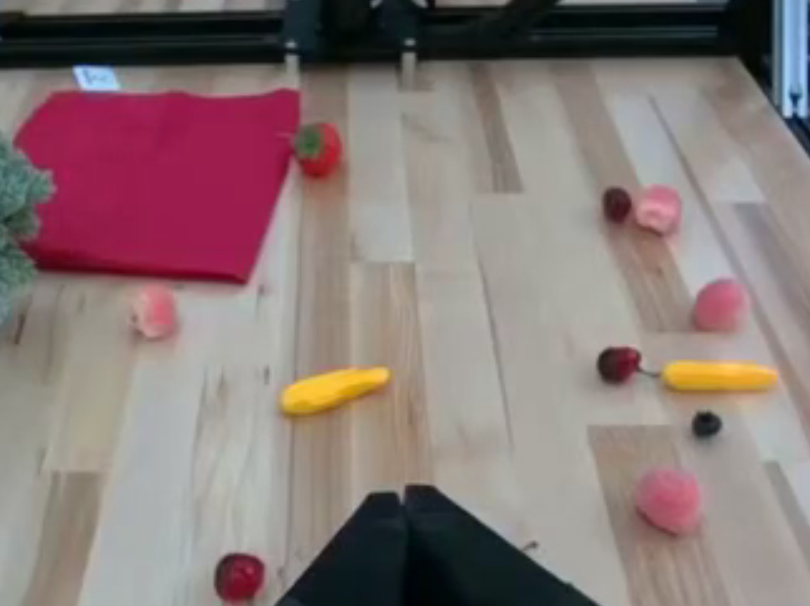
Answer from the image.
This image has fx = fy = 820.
The camera's distance to the red toy strawberry @ <318, 144> comes out to 61.4 centimetres.
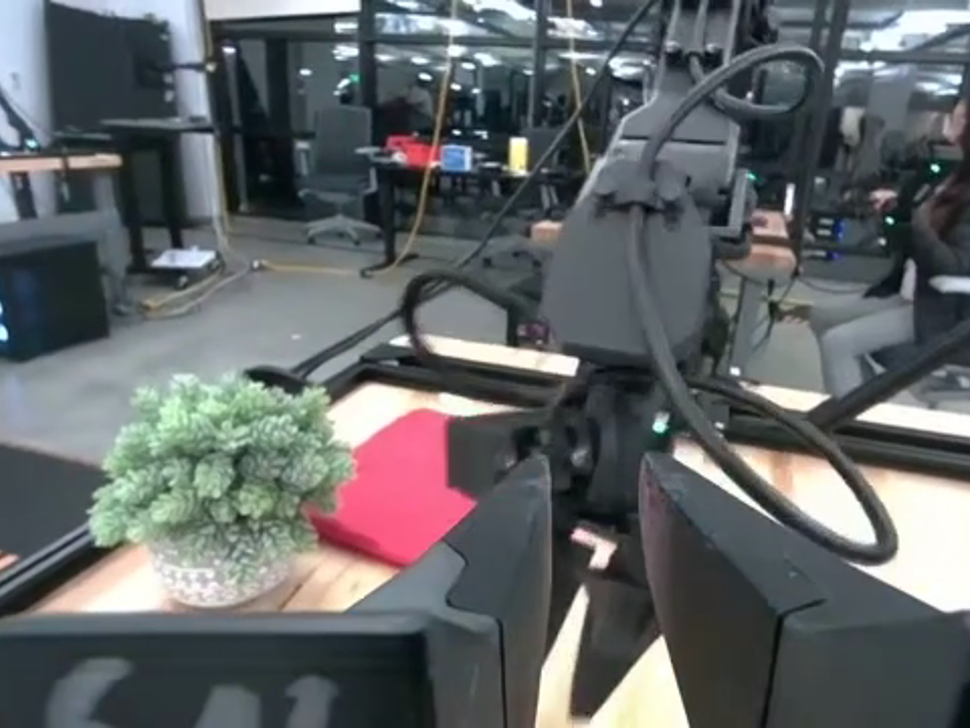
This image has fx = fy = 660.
The camera's distance to the green plant comes out to 38.4 centimetres.
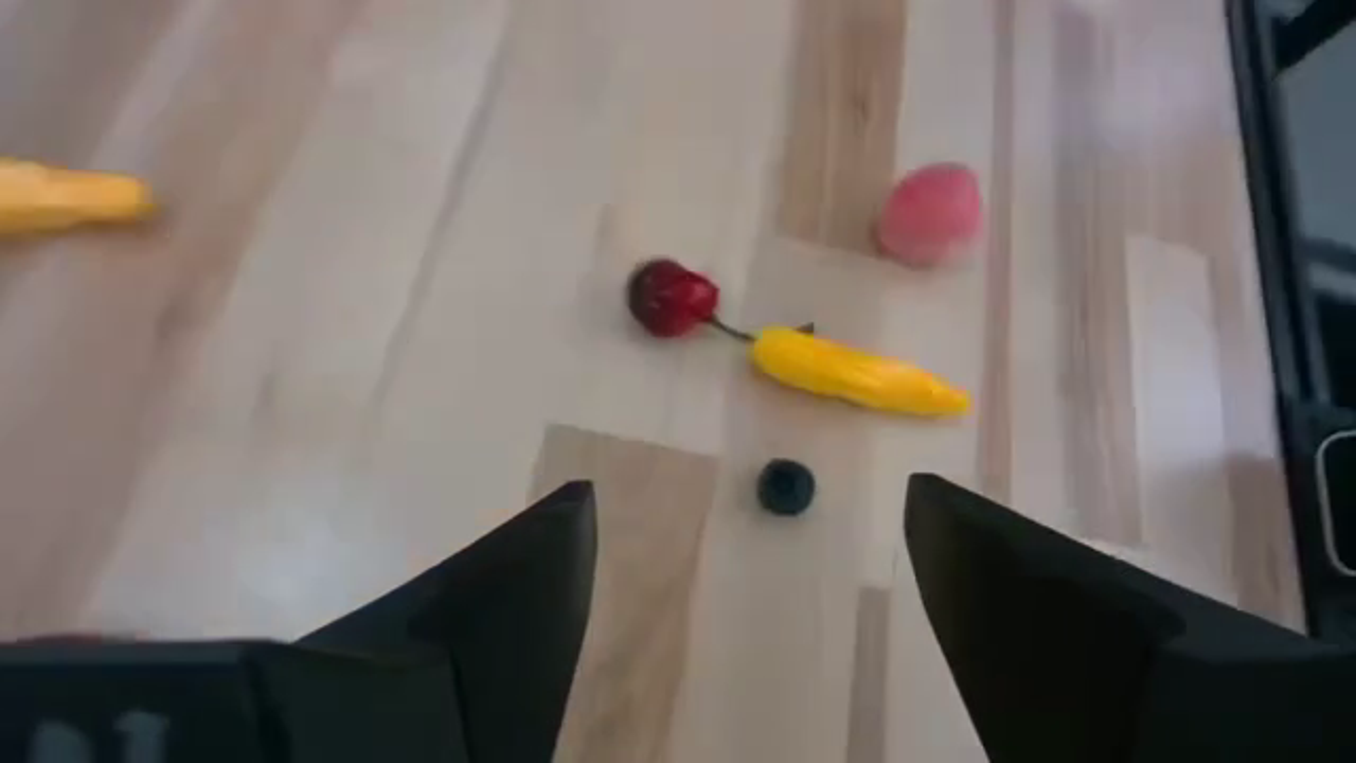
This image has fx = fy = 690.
The camera's distance to the pink toy fruit @ <929, 223> comes out to 20.2 centimetres.
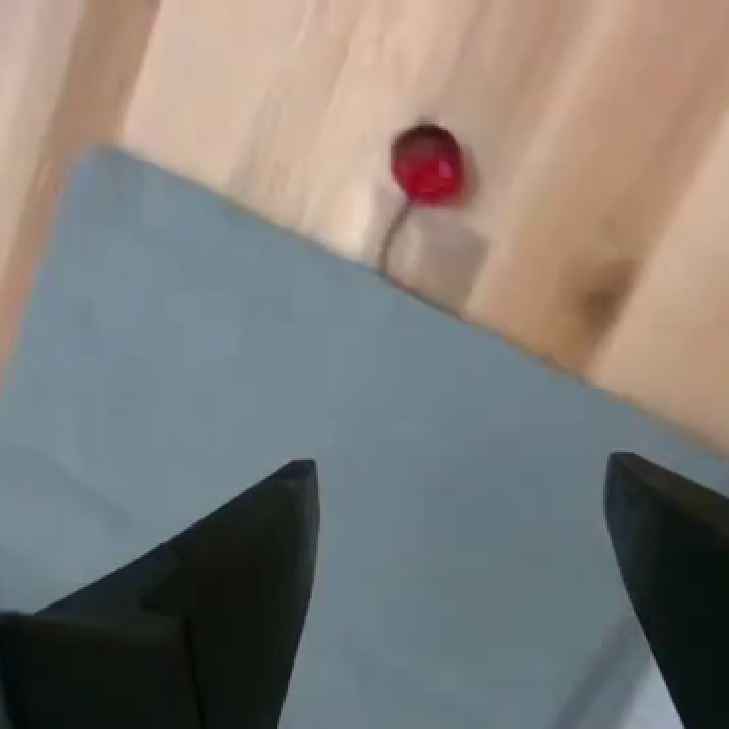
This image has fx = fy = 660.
The camera's distance to the red cherry comes out to 18.6 centimetres.
